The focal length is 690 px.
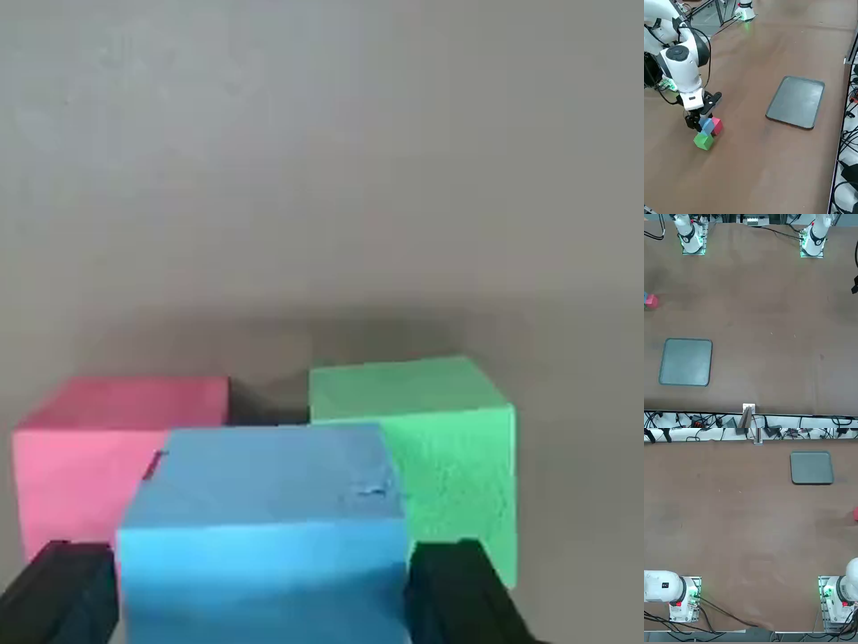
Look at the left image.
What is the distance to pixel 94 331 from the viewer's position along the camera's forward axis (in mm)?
252

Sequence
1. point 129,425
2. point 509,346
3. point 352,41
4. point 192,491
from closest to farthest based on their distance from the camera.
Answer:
point 192,491 < point 129,425 < point 352,41 < point 509,346

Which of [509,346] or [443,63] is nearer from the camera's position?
[443,63]

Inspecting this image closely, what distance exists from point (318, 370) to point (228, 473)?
0.315ft

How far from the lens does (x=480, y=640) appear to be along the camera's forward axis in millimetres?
102

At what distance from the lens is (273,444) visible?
0.178 meters

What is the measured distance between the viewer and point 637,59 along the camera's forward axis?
24.6 cm

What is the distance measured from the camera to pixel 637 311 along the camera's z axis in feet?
0.861

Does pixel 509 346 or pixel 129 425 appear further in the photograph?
pixel 509 346

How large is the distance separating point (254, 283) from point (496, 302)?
0.090 meters

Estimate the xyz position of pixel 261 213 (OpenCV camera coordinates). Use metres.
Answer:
(-0.022, -0.039, 0.248)

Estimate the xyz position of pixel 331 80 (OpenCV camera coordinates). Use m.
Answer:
(0.003, -0.083, 0.241)

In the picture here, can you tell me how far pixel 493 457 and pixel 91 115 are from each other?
175mm

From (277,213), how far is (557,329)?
0.373 ft

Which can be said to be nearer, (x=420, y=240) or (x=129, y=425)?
(x=129, y=425)

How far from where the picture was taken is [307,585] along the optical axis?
0.142 metres

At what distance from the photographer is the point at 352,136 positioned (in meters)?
0.245

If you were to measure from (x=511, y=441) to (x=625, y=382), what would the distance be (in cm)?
8.9

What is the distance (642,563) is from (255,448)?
0.640ft

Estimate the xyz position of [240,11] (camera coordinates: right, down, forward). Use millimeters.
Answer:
(-28, -105, 235)

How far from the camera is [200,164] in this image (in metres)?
0.243

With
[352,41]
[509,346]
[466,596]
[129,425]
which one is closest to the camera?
[466,596]

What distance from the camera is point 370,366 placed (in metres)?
0.255
